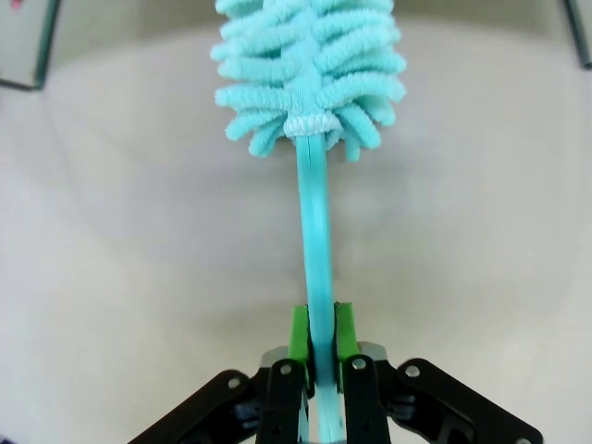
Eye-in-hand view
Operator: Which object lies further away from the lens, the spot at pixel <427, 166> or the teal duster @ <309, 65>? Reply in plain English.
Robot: Between the spot at pixel <427, 166> and the teal duster @ <309, 65>, the one lying at greater depth is the spot at pixel <427, 166>.
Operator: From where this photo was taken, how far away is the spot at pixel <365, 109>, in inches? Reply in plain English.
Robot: The camera is separated from the spot at pixel <365, 109> by 5.1 in.
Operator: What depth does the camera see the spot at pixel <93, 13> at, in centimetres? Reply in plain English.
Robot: The spot at pixel <93, 13> has a depth from the camera of 17.3 cm.
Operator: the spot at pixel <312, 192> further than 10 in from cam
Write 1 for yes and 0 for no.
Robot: 0
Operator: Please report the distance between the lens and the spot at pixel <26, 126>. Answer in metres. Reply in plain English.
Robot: The spot at pixel <26, 126> sits 0.188 m from the camera.
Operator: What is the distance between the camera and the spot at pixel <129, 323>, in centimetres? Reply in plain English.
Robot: The spot at pixel <129, 323> has a depth from the camera of 20.0 cm.
